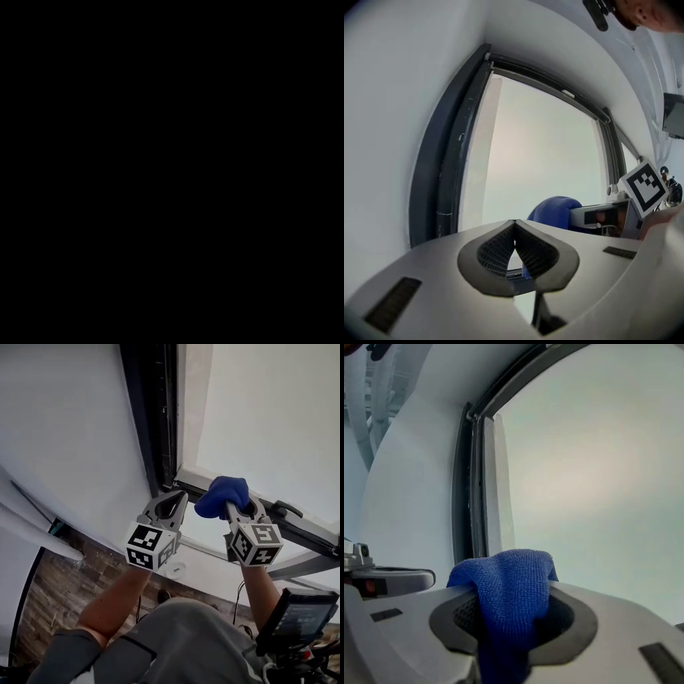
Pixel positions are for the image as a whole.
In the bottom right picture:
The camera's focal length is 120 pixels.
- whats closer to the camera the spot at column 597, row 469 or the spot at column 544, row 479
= spot at column 597, row 469
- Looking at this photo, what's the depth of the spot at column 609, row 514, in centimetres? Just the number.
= 15.4
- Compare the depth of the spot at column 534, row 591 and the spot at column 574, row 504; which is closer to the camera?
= spot at column 534, row 591
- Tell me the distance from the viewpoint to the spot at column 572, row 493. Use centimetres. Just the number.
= 20.2
